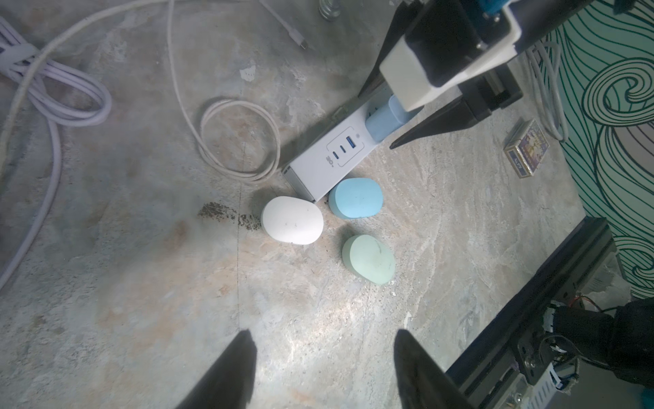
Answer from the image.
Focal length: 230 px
**Question:** How far into the scene is the spot at 157,190, counting from the camera, in mm? Format: JSON
**Answer:** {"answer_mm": 199}

**Question:** 500 millimetres — is the spot at 363,304 closer than that to the camera? Format: JSON
**Answer:** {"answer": true}

**Question:** the spot at 226,304 further from lens than the spot at 450,158
Format: JSON
**Answer:** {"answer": false}

